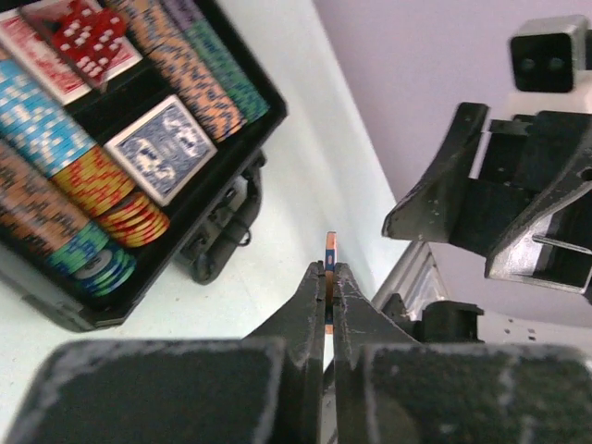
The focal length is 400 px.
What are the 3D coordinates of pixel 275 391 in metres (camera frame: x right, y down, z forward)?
(-0.002, 0.016, 0.038)

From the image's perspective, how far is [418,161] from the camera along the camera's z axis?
75.1cm

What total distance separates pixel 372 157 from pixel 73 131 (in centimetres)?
54.0

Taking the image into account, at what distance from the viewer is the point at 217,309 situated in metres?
0.39

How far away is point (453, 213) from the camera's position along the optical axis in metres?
0.26

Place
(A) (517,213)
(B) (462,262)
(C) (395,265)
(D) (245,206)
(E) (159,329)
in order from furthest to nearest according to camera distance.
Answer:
(B) (462,262)
(C) (395,265)
(D) (245,206)
(E) (159,329)
(A) (517,213)

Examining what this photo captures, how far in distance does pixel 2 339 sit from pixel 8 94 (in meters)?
0.15

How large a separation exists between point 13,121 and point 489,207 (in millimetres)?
309

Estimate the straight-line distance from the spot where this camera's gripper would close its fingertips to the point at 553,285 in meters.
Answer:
0.14

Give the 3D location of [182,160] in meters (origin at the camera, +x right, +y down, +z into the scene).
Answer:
(-0.101, -0.055, 0.369)

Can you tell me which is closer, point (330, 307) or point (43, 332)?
point (330, 307)

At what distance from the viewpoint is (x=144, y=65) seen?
1.207 feet

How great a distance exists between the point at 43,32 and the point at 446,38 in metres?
0.57

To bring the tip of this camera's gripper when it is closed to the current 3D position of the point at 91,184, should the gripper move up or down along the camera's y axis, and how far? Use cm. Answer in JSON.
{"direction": "up", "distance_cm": 4.5}

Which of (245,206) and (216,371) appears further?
(245,206)

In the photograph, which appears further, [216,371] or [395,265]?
[395,265]

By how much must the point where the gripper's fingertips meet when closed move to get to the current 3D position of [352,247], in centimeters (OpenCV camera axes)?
(7.5, 2.0, 45.7)

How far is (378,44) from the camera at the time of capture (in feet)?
2.29

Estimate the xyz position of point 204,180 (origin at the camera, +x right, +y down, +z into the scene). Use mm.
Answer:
(-81, -37, 366)

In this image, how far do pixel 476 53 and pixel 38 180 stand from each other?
0.63 meters

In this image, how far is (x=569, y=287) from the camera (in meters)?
0.20

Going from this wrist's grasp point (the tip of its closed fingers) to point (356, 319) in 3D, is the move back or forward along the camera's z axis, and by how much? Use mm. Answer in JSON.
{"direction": "back", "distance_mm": 60}

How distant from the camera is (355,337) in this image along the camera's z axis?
0.260ft

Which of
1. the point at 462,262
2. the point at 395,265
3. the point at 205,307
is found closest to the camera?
the point at 205,307

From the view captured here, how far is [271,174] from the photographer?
19.69 inches

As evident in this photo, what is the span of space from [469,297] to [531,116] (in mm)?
649

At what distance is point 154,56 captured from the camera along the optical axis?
37.0cm
